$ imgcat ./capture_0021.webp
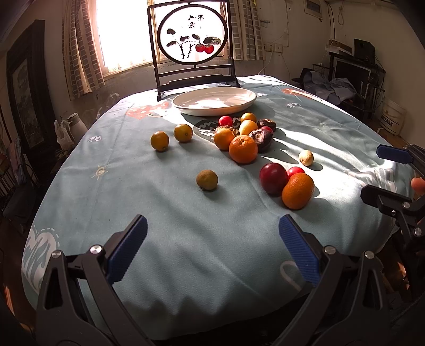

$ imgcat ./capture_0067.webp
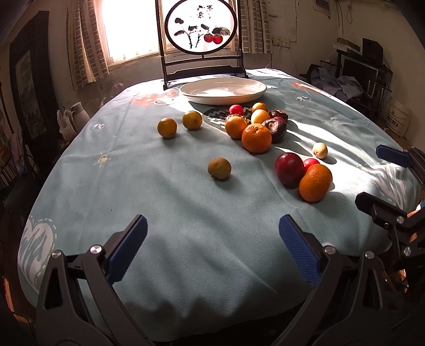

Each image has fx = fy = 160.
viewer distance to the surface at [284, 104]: 0.40 m.
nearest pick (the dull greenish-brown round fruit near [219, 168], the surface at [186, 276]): The surface at [186, 276].
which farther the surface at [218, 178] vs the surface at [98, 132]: The surface at [98, 132].
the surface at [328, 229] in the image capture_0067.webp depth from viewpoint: 0.13 m.
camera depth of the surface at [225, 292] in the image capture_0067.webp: 0.10 m.
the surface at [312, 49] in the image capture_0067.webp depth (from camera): 1.06 m.
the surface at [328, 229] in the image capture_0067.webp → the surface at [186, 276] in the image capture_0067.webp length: 0.14 m.
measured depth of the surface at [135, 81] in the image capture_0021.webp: 1.08 m.
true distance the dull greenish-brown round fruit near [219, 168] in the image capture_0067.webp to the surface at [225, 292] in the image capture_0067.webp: 0.14 m.
